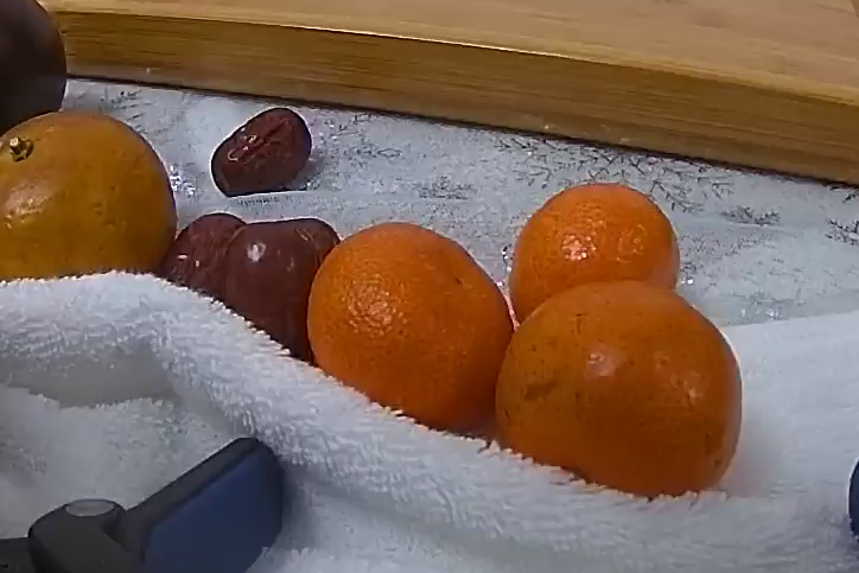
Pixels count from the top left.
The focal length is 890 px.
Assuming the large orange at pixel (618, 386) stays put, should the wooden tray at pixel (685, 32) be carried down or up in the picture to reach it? Down.
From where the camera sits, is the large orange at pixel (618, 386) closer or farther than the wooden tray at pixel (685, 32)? Closer.
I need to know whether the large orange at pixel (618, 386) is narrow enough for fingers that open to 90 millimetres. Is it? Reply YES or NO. YES.
